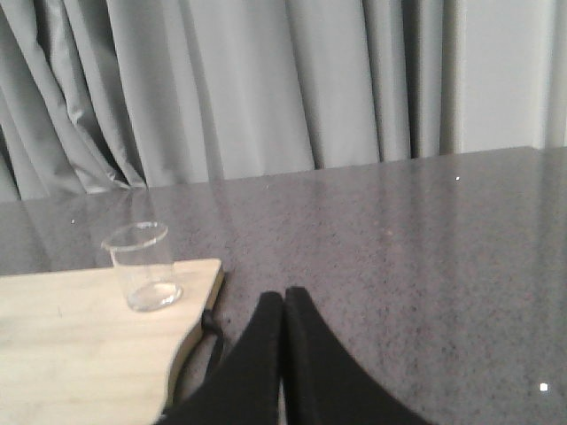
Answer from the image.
**Compute the depth of the spot at pixel (100,86) in camera coordinates. Give it in mm. Reply in plain English.**
682 millimetres.

**which of the spot at pixel (135,129) and the spot at pixel (511,328) does the camera see from farther away
Reply in plain English.**
The spot at pixel (135,129), it's more distant.

**From this vantage point, how far off is the spot at pixel (369,150) in mm? Reply in plain English.**
About 728 millimetres from the camera.

**Can you tell me which is farther away, the spot at pixel (343,71) or the spot at pixel (119,328)? Reply in plain English.**
The spot at pixel (343,71) is the more distant one.

**Determine whether the spot at pixel (507,87) is located at a distance greater than 300 millimetres from the camera.**
yes

